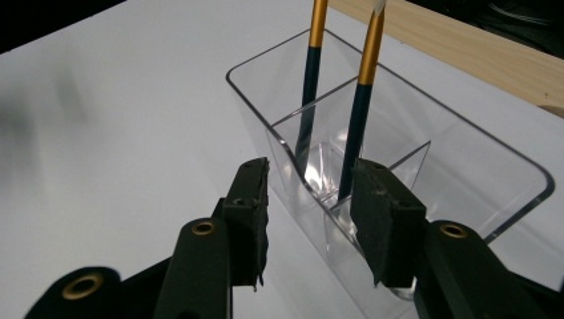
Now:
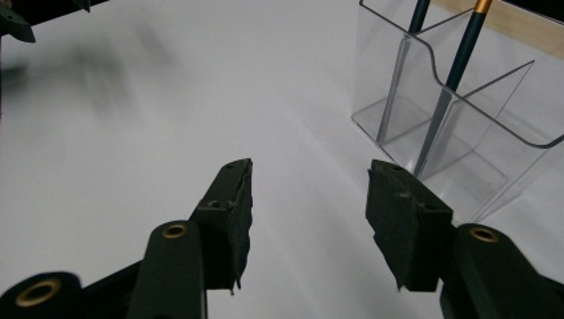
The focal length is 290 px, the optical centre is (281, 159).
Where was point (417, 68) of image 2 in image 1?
[286, 164]
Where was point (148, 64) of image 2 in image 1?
[62, 119]
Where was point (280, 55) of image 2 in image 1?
[201, 101]
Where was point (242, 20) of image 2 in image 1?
[168, 59]
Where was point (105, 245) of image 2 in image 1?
out of view
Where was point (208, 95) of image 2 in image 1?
[118, 156]
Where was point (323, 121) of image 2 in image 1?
hidden
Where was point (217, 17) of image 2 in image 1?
[143, 57]
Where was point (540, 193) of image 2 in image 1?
hidden
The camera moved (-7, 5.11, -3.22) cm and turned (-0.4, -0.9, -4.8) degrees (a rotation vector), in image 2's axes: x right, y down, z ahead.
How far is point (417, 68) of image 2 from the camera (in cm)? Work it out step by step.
Match in image 1: (286, 164)
Lens distortion: small
With the camera's turn undone = (286, 164) rotated by (0.4, 0.9, 4.8) degrees = (290, 163)
Shift in x = 290 - 417 = -127 px
Pixels from centre = 290 - 281 = 9 px
Depth = (focal length * move right - pixels from centre * move ahead) / shift = (290 * (-7) - 9 * (-3.22)) / (-127) = (-2030 - (-28.98)) / (-127) = -2001.02 / (-127) = 15.8 cm
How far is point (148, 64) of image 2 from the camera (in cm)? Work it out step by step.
Match in image 1: (62, 119)
Lens distortion: small
With the camera's turn undone = (62, 119) rotated by (0.4, 0.9, 4.8) degrees = (73, 100)
Shift in x = 73 - 148 = -75 px
Pixels from centre = 73 - 281 = -208 px
Depth = (focal length * move right - pixels from centre * move ahead) / shift = (290 * (-7) - (-208) * (-3.22)) / (-75) = (-2030 - 669.76) / (-75) = -2699.76 / (-75) = 36.0 cm
